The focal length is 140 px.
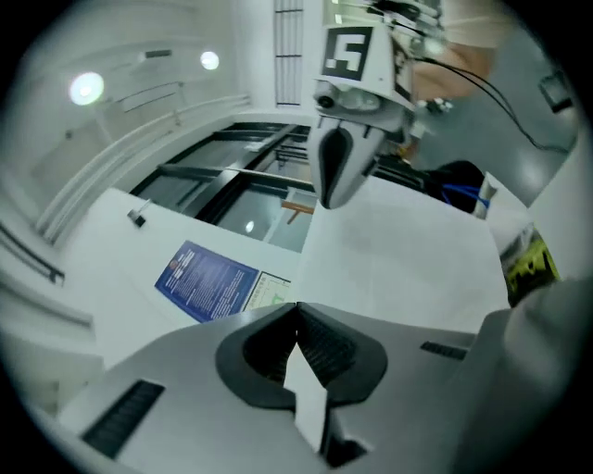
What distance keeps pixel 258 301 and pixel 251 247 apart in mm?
254

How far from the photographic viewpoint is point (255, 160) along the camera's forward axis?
1.732 m

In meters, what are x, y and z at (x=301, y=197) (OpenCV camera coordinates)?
(0.058, -0.413, 1.493)

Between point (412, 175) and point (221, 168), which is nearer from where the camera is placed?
point (221, 168)

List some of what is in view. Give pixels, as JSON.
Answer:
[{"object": "cloth", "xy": [399, 260]}]

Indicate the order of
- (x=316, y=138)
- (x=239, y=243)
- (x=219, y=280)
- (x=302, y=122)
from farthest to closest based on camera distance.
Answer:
(x=302, y=122)
(x=239, y=243)
(x=219, y=280)
(x=316, y=138)

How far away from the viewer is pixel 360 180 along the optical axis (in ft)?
0.446

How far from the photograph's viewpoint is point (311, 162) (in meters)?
0.166

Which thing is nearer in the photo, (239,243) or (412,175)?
(239,243)

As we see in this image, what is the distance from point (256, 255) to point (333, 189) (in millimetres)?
543

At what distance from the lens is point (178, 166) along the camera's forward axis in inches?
63.73

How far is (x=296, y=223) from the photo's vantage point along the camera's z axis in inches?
50.18

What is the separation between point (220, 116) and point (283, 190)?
306.6cm

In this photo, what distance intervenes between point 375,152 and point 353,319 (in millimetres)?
145

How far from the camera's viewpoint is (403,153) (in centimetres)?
225.4

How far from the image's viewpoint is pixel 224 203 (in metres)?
1.377

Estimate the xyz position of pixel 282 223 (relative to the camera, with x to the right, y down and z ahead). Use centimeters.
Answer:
(-12.9, -10.7, 126.2)

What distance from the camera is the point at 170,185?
1621mm
